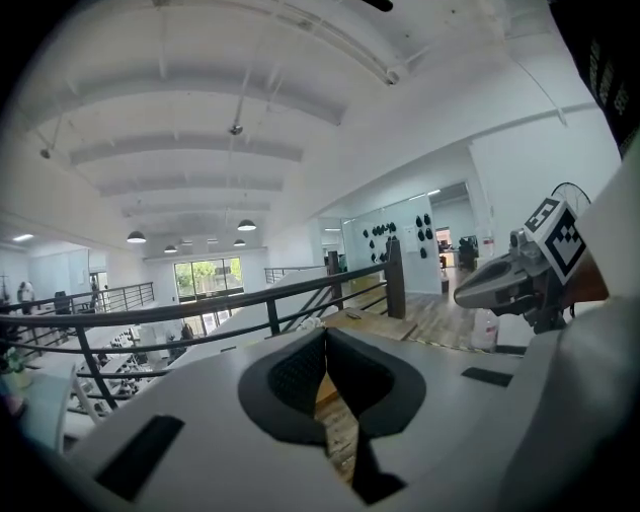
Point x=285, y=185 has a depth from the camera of 4.3 m.
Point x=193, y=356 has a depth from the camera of 1.6 m.
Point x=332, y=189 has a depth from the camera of 2.7 m.
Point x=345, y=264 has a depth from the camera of 4.8 m.
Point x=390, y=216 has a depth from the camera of 3.8 m.
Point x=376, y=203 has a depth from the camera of 3.8 m.
